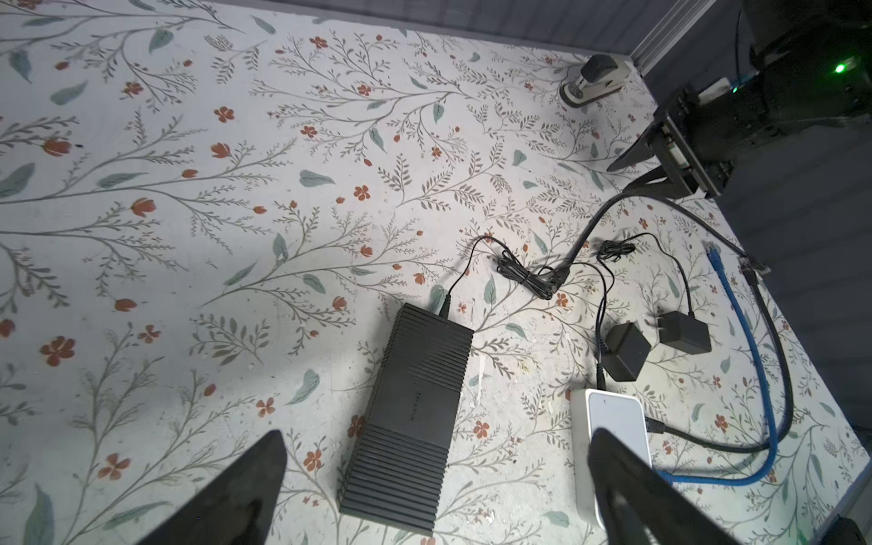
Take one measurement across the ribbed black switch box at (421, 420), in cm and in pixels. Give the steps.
Real size ≈ 6.8 cm
Edges: (367, 407), (454, 428)
Size in pixels = sqrt((454 - 367)^2 + (428 - 407)^2) = 89 px
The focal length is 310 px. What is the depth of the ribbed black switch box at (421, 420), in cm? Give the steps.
Depth = focal length * real size / size in pixels = 310 * 6.8 / 89 = 23.7 cm
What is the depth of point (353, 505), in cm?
19.8
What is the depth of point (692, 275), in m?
0.44
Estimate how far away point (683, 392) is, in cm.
35.9
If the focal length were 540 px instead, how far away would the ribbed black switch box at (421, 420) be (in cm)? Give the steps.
Depth = focal length * real size / size in pixels = 540 * 6.8 / 89 = 41.3 cm
